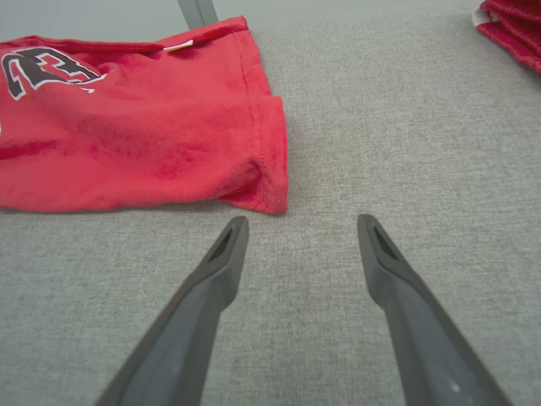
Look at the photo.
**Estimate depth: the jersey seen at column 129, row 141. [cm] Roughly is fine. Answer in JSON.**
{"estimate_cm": 17}

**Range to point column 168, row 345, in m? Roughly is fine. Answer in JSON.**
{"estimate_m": 0.06}

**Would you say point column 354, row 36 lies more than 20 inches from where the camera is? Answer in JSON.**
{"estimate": false}

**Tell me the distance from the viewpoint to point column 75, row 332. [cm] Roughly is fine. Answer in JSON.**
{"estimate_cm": 13}

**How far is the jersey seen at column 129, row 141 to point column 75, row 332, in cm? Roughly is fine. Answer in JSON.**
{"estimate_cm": 10}

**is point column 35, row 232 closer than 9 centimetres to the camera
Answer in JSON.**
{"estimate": false}

